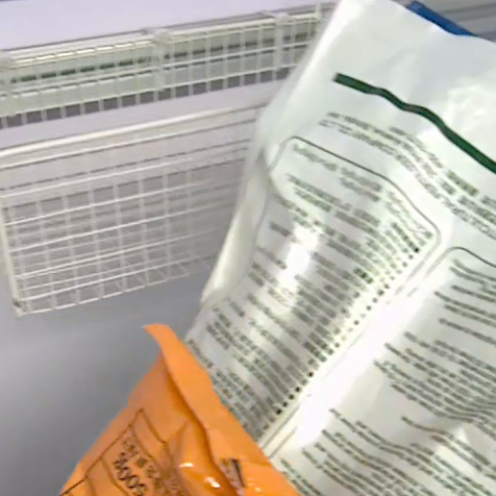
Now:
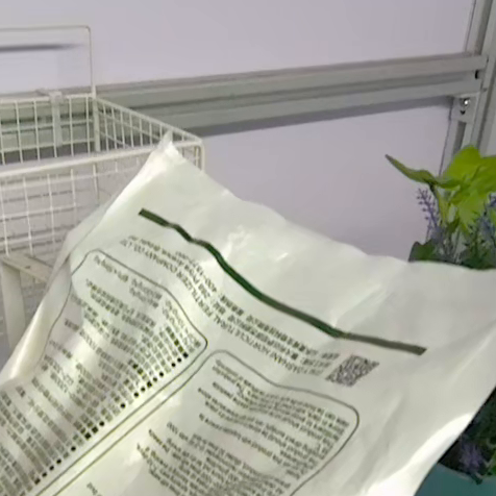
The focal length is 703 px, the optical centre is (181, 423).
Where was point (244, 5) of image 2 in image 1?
out of view
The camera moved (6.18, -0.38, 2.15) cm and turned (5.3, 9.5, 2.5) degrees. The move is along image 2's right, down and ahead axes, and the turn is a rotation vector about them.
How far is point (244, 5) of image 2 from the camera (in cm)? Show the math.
Same point in image 1: out of view, so can't triangulate
Estimated depth ≈ 55.1 cm
